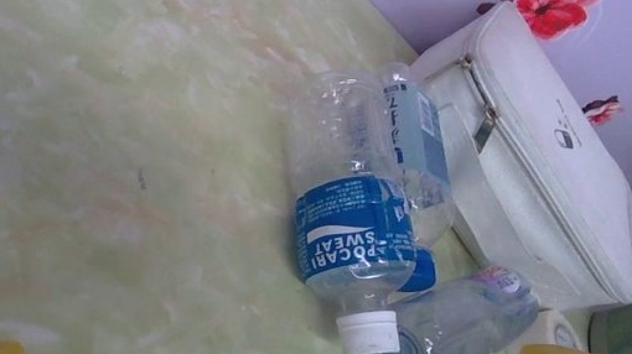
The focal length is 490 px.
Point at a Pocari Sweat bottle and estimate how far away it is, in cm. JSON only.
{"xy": [356, 249], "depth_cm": 24.4}
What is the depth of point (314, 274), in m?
0.256
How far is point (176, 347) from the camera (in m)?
0.217
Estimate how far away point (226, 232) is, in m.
0.261
